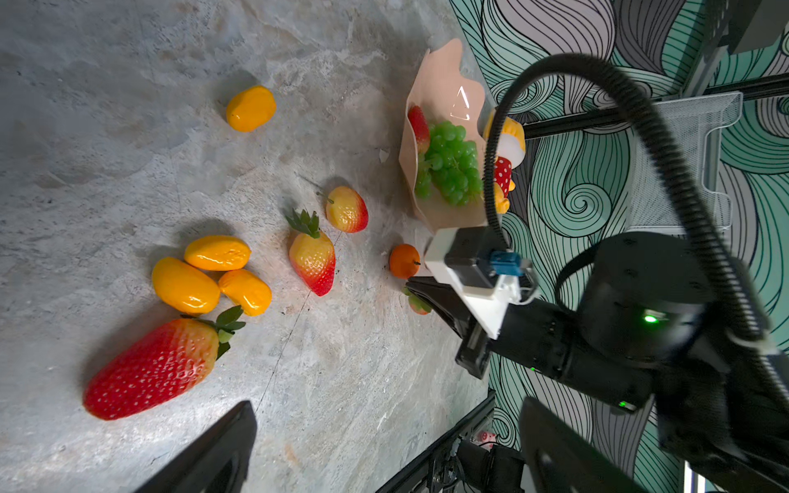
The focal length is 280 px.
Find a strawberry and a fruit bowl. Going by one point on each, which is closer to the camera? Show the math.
Strawberry: pixel (313, 261), depth ≈ 22.7 cm
Fruit bowl: pixel (450, 96), depth ≈ 40.1 cm
Depths: 22.7 < 40.1
Closer: strawberry
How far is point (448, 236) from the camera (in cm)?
19.6
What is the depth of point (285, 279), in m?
0.239
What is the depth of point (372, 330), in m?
0.337
